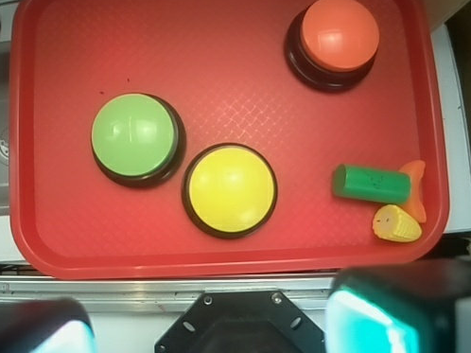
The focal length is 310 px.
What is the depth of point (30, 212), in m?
0.29
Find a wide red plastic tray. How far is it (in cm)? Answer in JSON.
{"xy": [219, 249], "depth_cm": 29.3}
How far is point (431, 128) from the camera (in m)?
0.29
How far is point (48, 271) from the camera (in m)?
0.28
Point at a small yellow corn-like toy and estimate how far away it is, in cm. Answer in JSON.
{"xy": [396, 225], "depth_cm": 27.3}
